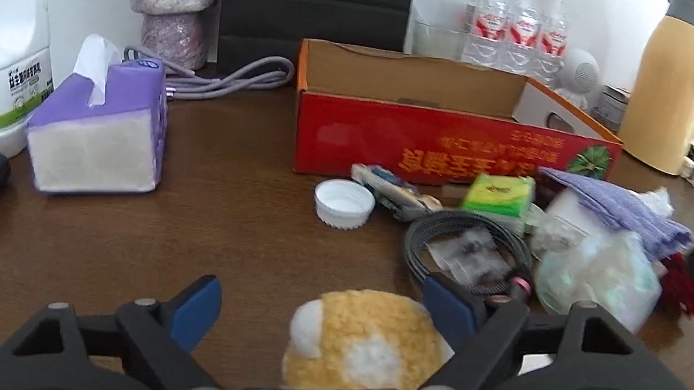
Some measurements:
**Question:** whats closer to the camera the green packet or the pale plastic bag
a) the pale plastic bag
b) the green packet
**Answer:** a)

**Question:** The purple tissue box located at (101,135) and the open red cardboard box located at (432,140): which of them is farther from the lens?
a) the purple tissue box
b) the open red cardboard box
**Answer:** b)

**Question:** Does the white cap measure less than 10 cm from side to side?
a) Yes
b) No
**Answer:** a)

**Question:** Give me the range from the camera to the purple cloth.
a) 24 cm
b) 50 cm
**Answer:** a)

